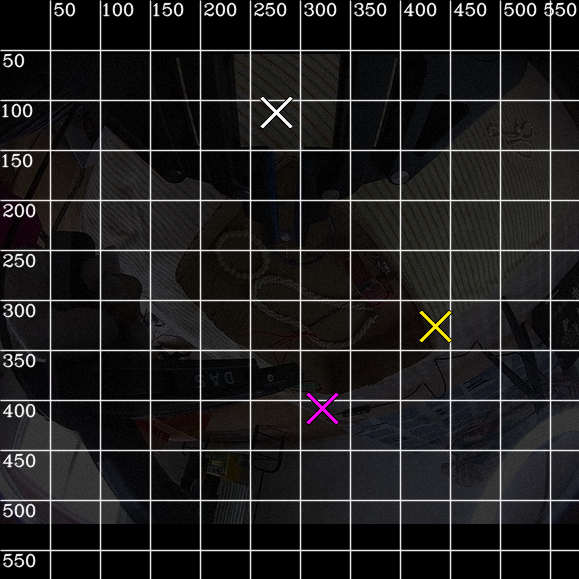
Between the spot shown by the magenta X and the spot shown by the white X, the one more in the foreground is the spot shown by the white X.
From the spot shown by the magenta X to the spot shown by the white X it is 0.53 m.
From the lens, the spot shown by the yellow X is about 0.27 m away.
